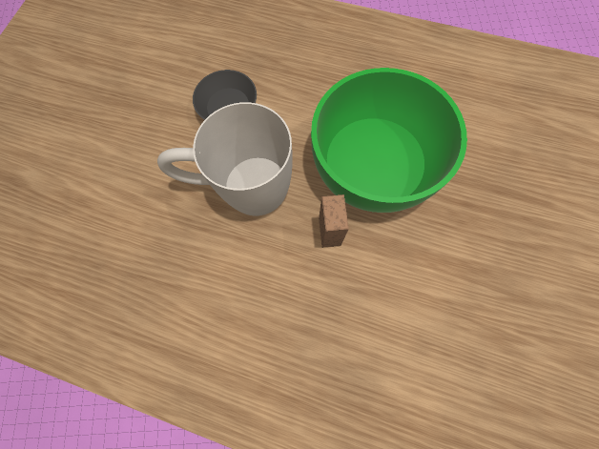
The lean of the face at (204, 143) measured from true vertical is 1 degree.
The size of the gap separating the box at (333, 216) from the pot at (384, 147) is 4 millimetres.
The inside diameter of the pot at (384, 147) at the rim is 112 millimetres.
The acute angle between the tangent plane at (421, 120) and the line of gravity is 20 degrees.
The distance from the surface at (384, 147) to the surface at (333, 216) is 111 millimetres.
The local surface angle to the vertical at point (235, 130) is 3 degrees.
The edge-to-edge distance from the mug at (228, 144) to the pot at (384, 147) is 17 millimetres.
